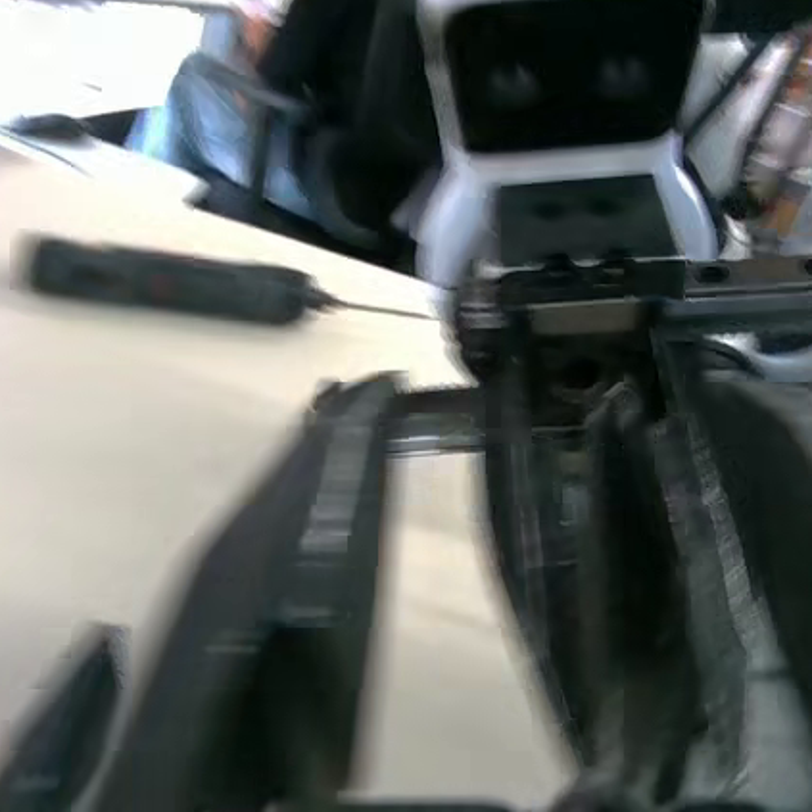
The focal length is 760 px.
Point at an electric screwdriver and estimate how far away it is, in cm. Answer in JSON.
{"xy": [164, 275], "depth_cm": 45.3}
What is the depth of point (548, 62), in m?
0.120
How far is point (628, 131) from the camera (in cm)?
13.4
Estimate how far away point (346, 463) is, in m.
0.073
